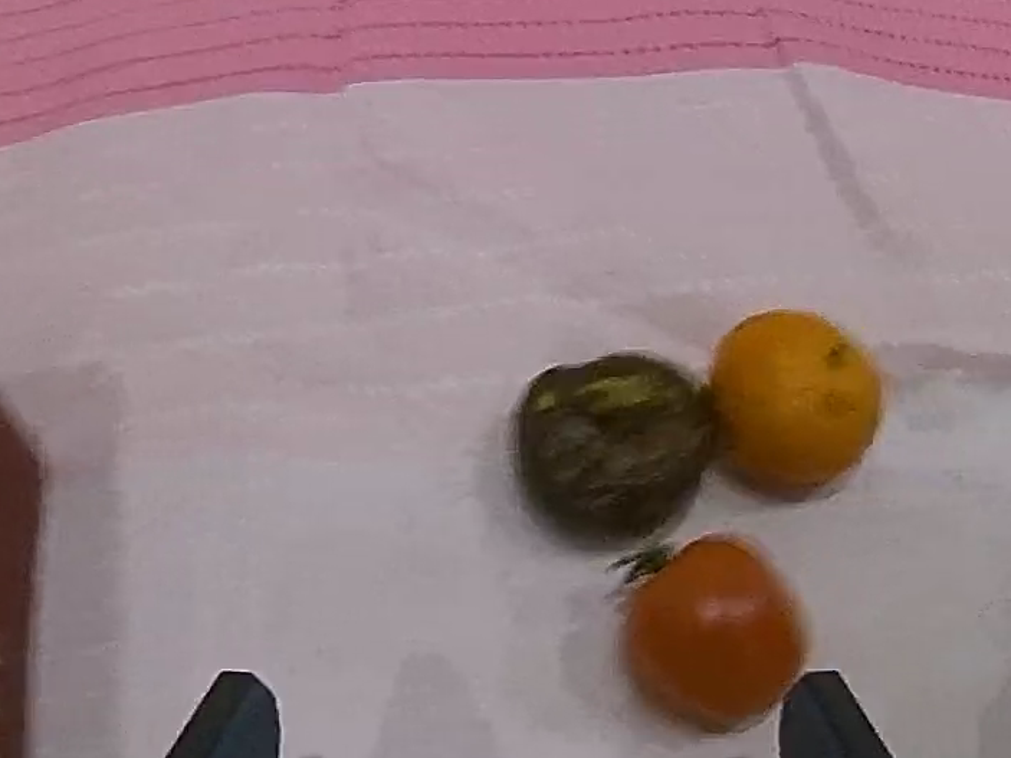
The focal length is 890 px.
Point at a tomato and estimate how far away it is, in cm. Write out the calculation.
Position in the image: (711, 636)
Edge pixels: (626, 662), (797, 605)
Apparent span = √((797 − 626)² + (662 − 605)²) = 180 px
Physical span ≈ 3.2 cm
Depth = focal length × physical span ÷ apparent span = 890 × 3.2 ÷ 180 = 15.8 cm
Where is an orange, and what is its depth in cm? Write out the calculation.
Position in the image: (798, 390)
Edge pixels: (781, 310), (816, 487)
Apparent span = √((816 − 781)² + (487 − 310)²) = 180 px
Physical span ≈ 3.7 cm
Depth = focal length × physical span ÷ apparent span = 890 × 3.7 ÷ 180 = 18.3 cm
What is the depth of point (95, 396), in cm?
19.6
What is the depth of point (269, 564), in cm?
17.7
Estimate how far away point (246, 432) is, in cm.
19.2
